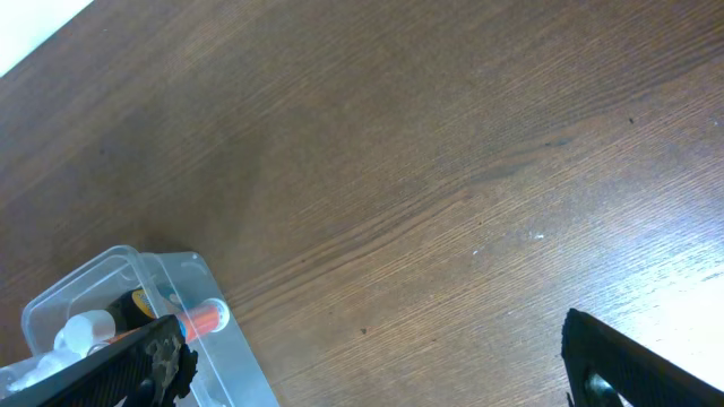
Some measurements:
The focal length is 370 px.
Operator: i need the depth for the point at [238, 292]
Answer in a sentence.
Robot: The camera is 15.1 inches from the point at [238, 292].
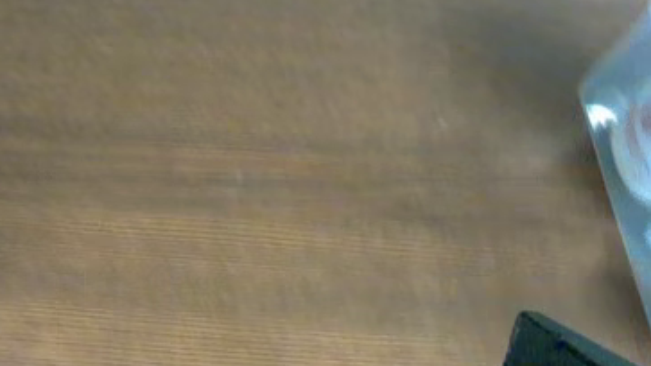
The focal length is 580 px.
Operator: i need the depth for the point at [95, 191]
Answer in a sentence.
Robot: The camera is 10.4 inches from the point at [95, 191].
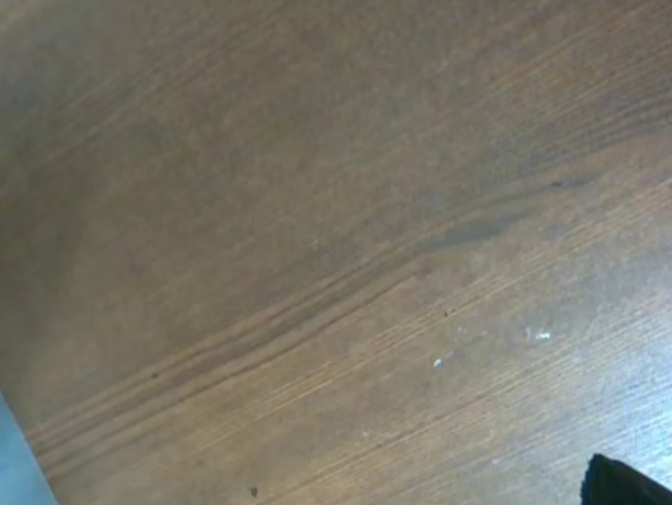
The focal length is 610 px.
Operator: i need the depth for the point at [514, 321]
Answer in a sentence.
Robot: The camera is 13.5 inches from the point at [514, 321].
